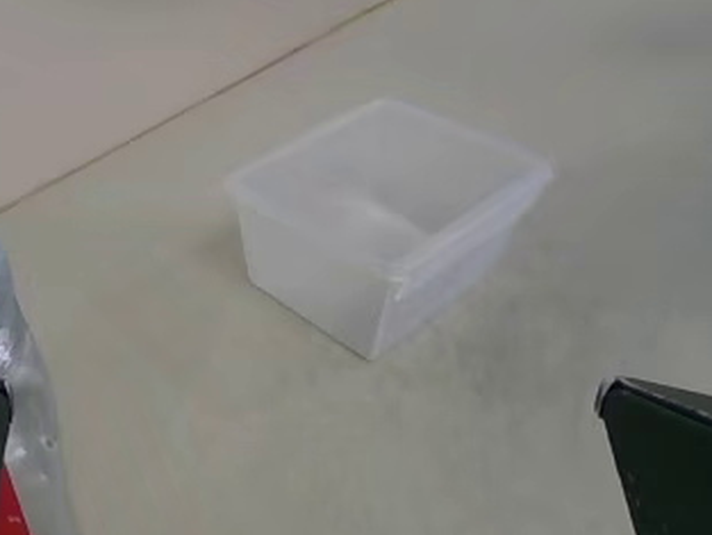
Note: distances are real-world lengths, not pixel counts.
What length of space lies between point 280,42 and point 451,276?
19.1 cm

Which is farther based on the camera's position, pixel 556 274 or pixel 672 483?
pixel 556 274

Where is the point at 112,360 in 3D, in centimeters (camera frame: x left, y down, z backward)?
(7.7, 2.9, -27.5)

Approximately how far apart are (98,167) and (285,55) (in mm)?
124

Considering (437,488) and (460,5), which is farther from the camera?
(460,5)

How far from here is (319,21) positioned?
46.3cm

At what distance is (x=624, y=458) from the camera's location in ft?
0.341

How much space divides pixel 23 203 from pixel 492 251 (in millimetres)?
177

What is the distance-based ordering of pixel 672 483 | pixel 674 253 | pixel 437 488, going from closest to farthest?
pixel 672 483 < pixel 437 488 < pixel 674 253

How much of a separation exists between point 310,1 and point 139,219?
198 millimetres

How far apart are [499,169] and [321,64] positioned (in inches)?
5.64

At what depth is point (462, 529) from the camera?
236mm

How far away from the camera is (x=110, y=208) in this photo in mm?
342

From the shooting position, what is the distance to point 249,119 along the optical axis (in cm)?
40.0

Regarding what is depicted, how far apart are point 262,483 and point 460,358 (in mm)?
80

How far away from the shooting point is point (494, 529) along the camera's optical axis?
0.775 feet

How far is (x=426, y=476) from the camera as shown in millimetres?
249

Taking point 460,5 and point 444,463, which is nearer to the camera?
point 444,463

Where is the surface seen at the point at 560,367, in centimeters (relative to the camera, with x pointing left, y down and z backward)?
(-6.3, 3.2, -28.9)

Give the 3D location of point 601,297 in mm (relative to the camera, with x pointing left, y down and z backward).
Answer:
(-82, 11, -318)

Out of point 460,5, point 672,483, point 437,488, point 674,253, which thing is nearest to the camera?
point 672,483

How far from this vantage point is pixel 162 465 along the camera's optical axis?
0.797 feet

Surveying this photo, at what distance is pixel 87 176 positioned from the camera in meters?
0.359
